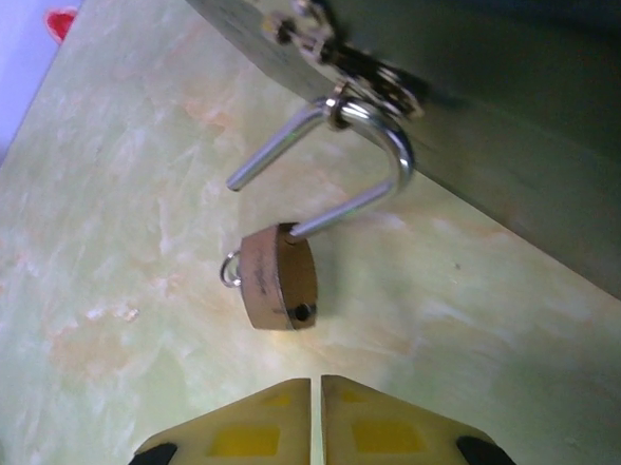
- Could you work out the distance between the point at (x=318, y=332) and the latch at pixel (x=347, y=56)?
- 8.0cm or so.
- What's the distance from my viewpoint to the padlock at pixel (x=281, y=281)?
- It's roughly 10.9cm from the lens.
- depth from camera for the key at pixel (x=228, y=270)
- It's 15.4cm away.
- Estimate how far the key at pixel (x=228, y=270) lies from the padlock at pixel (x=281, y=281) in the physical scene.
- About 5.1cm, straight-line.
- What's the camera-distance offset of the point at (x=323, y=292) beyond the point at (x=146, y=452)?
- by 6.6cm
